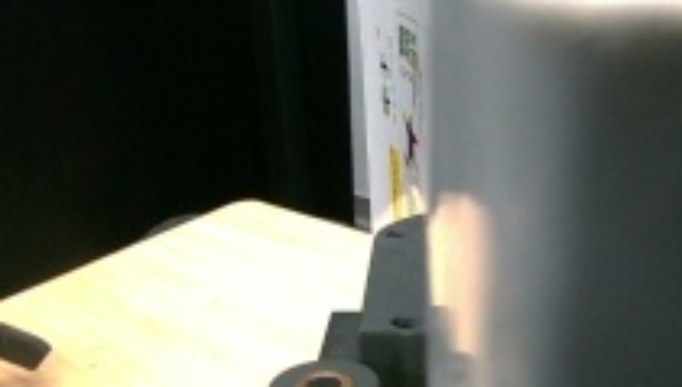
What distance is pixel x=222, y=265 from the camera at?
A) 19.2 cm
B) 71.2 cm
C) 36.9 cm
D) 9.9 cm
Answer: B
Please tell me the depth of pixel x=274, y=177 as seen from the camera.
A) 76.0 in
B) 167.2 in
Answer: A
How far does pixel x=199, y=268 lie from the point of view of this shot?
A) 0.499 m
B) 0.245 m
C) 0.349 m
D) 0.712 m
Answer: D
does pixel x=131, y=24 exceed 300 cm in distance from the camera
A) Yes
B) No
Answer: B
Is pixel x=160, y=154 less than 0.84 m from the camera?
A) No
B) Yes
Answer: A
